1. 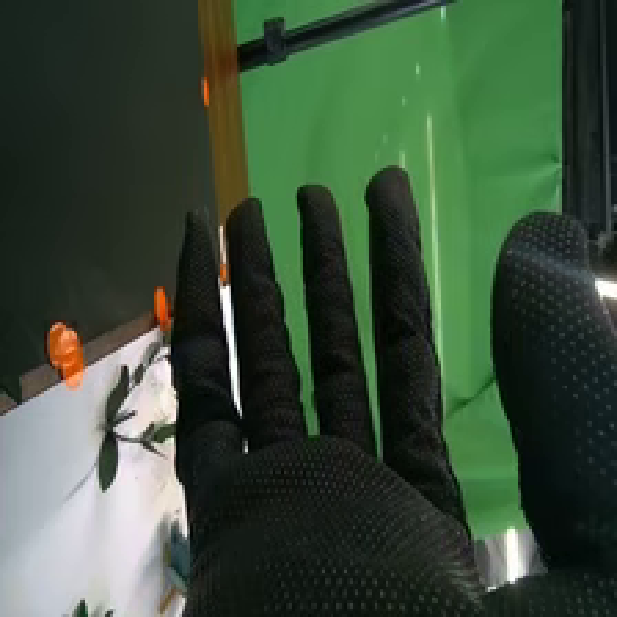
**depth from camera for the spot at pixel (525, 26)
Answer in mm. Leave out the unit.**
1147

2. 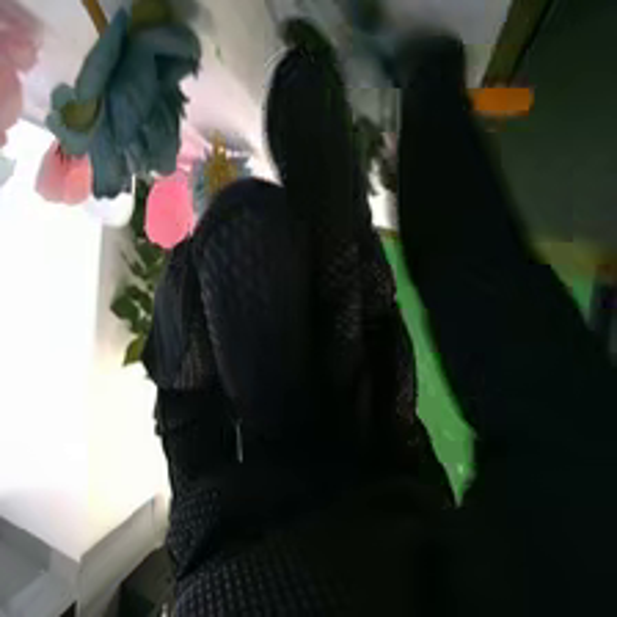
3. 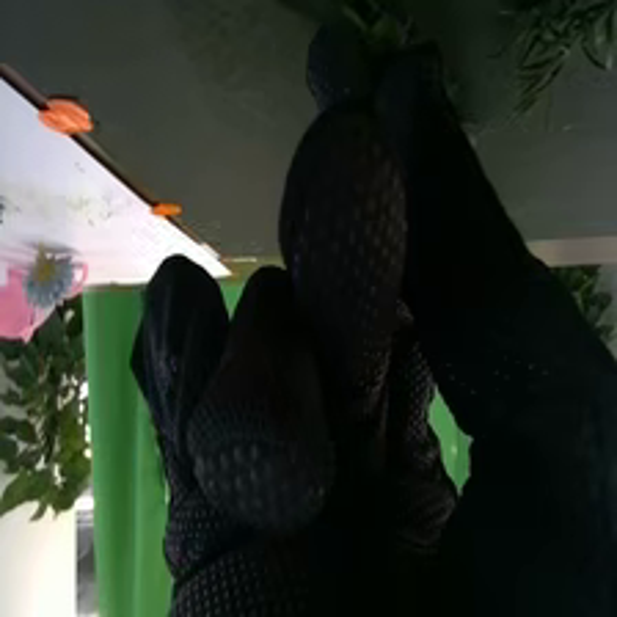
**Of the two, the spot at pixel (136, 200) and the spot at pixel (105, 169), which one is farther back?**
spot at pixel (136, 200)

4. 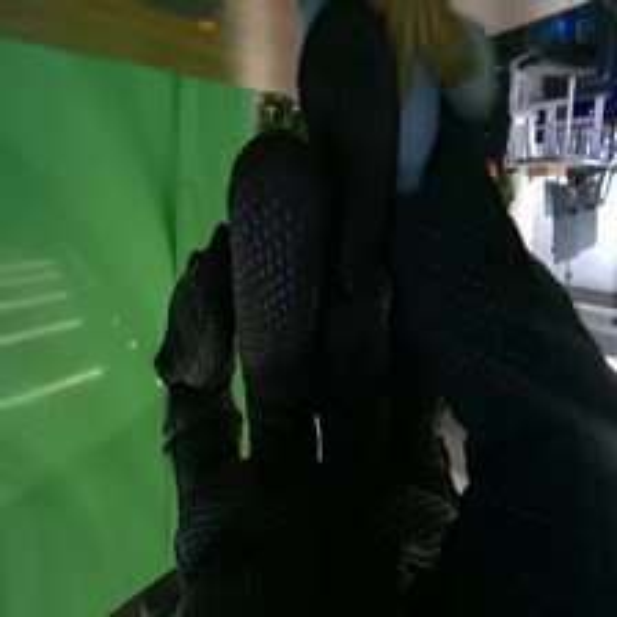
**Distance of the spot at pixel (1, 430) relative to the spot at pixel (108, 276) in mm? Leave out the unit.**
369

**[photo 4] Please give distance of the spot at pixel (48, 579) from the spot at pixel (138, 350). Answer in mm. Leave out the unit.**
500

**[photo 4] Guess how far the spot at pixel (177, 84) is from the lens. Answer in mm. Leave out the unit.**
1093

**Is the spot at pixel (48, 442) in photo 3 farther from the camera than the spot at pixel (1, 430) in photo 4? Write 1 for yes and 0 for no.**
1

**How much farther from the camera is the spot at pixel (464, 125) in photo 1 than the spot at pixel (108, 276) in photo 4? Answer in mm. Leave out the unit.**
159

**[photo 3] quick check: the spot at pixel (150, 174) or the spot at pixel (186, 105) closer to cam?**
spot at pixel (186, 105)

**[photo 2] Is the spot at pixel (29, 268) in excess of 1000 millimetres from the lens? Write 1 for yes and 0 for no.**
1

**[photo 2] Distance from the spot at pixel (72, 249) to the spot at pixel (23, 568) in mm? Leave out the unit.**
1502

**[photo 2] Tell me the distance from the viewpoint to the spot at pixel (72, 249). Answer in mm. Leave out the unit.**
2531

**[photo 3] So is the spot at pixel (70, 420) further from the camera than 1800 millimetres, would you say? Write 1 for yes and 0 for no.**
1

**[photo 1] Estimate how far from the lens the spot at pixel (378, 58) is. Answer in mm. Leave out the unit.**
1184

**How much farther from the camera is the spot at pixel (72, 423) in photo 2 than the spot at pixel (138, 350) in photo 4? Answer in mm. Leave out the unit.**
1438

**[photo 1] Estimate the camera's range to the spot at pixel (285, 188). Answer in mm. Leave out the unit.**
1256

